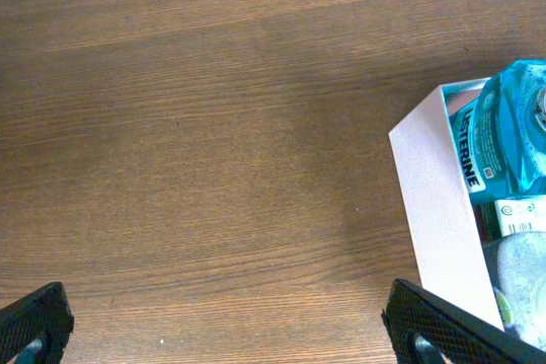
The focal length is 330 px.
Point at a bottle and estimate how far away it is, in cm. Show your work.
Location: (503, 125)
Edge pixels: (502, 71), (502, 198)
Size in the image = 198 - 71 = 127 px
Actual size ≈ 7.4 cm
Depth = focal length × actual size / size in the image = 330 × 7.4 / 127 = 19.2 cm
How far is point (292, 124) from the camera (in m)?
0.324
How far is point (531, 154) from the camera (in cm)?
16.8
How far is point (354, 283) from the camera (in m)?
0.288
